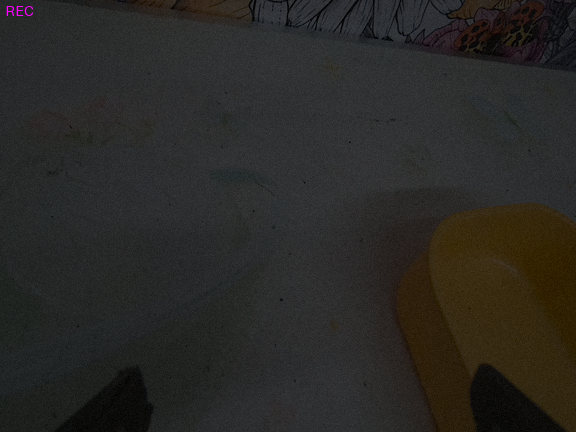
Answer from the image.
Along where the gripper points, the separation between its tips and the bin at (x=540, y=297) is 161 millimeters.
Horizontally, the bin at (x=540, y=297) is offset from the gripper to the right.
